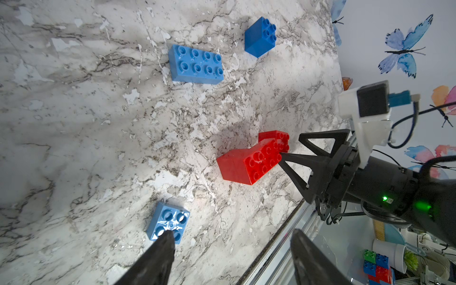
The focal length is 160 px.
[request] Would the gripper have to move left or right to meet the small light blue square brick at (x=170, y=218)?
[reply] left
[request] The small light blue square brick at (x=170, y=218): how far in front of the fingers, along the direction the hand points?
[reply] 0.055 m
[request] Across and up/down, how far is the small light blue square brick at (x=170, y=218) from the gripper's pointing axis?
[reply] left by 0.062 m, down by 0.051 m
